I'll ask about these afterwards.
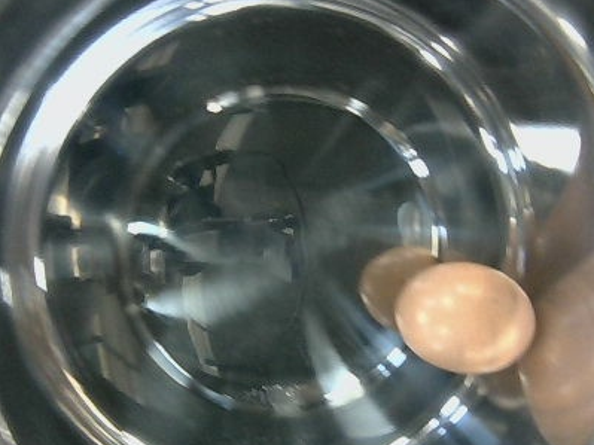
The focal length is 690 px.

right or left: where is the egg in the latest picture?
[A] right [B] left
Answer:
[A]
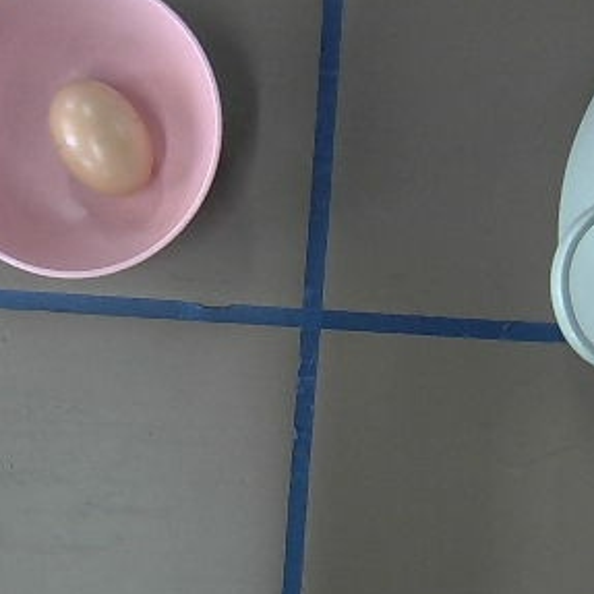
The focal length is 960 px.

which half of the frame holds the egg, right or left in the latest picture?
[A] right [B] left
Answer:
[B]
